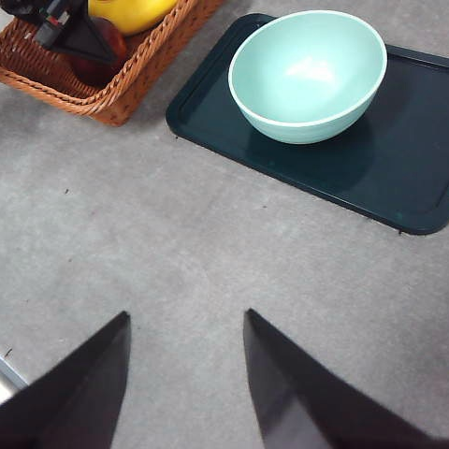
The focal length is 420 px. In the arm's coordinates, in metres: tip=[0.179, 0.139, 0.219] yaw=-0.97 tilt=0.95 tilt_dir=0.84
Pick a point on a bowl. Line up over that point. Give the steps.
Bowl: pixel (305, 75)
Going straight down, the gripper lands at: (275, 410)
Error right in the picture: about 0.059 m
Error up in the picture: about 0.277 m
Picture right, in the arm's axes = (cos(yaw), sin(yaw)) = (cos(-0.97), sin(-0.97)) = (0.565, -0.825)
Picture up, in the arm's axes = (-sin(yaw), cos(yaw)) = (0.825, 0.565)
Move = error right * picture right + error up * picture up = 0.059 * (0.565, -0.825) + 0.277 * (0.825, 0.565) = (0.262, 0.108) m
New position = tip + move = (0.179, 0.139) + (0.262, 0.108) = (0.441, 0.247) m
Length of the move = sqrt(0.262^2 + 0.108^2) = 0.283 m
Lined up before the move (within 0.02 m)? 0.283 >= 0.02, so no
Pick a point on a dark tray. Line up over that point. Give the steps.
Dark tray: pixel (400, 167)
Going straight down, the gripper lands at: (275, 410)
Error right in the picture: about 0.117 m
Error up in the picture: about 0.172 m
Picture right, in the arm's axes = (cos(yaw), sin(yaw)) = (cos(-0.97), sin(-0.97)) = (0.565, -0.825)
Picture up, in the arm's axes = (-sin(yaw), cos(yaw)) = (0.825, 0.565)
Move = error right * picture right + error up * picture up = 0.117 * (0.565, -0.825) + 0.172 * (0.825, 0.565) = (0.208, 0.001) m
New position = tip + move = (0.179, 0.139) + (0.208, 0.001) = (0.387, 0.140) m
Length of the move = sqrt(0.208^2 + 0.001^2) = 0.208 m
Lined up before the move (within 0.02 m)? 0.208 >= 0.02, so no
